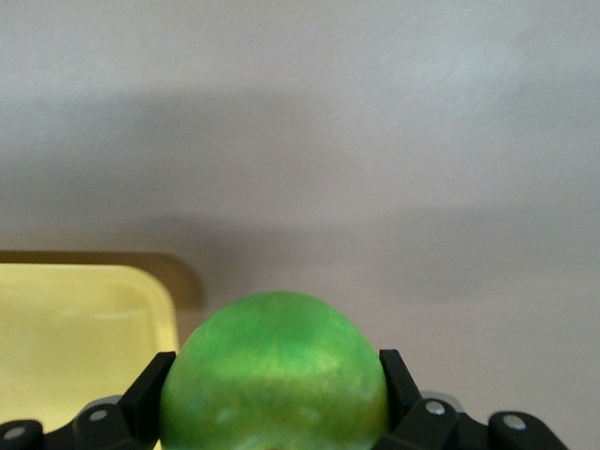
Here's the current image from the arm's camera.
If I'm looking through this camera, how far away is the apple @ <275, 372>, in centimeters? 11.1
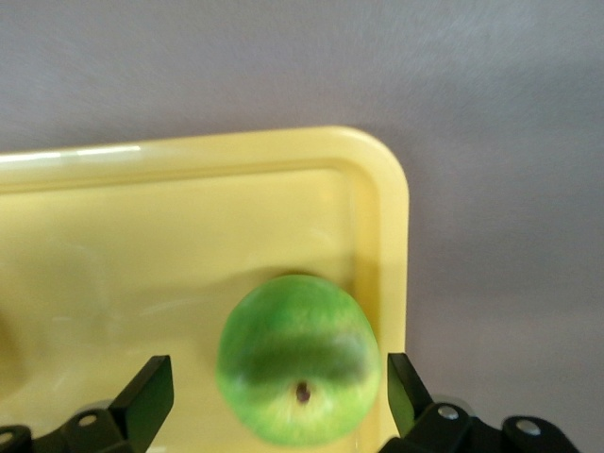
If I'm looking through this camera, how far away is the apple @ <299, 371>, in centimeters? 15.9
